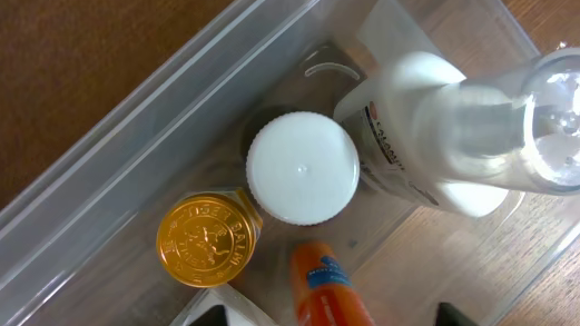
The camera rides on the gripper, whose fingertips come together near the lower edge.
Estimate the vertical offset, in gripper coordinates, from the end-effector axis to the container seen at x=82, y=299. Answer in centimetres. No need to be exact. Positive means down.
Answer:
7
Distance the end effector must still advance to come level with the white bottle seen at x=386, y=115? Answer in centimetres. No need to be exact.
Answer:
5
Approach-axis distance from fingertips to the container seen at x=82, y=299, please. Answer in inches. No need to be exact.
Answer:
3
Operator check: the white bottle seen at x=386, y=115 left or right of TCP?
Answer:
right
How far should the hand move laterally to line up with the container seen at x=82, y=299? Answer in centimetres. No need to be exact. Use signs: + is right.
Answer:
-14
